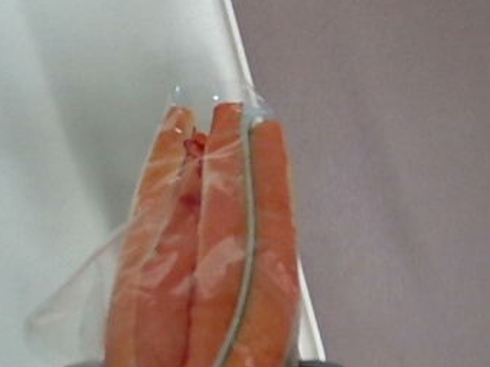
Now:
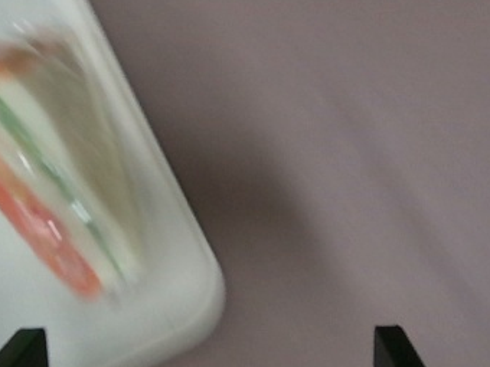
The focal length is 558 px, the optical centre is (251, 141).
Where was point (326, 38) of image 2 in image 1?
[478, 132]
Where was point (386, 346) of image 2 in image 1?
on the gripper
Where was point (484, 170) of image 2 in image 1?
out of view
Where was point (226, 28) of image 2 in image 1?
[378, 99]
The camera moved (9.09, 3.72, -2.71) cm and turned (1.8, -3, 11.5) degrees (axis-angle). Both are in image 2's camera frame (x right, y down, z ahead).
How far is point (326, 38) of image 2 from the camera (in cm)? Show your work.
Match in image 1: (478, 132)
Lens distortion: small
With the camera's turn undone = (478, 132) rotated by (-1.8, 3, -11.5) degrees = (508, 100)
Parallax in x = 508 − 326 = 182 px
Pixels from centre = 508 − 251 = 257 px
Depth = (focal length × move right − pixels from centre × move ahead) ÷ parallax = (558 × 9.09 − 257 × (-2.71)) ÷ 182 = (5072.22 − (-696.47)) ÷ 182 = 5768.69 ÷ 182 = 31.7 cm
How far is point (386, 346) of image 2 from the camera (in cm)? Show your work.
Match in image 1: it moves with the camera, so can't triangulate
Estimated depth ≈ 12.3 cm
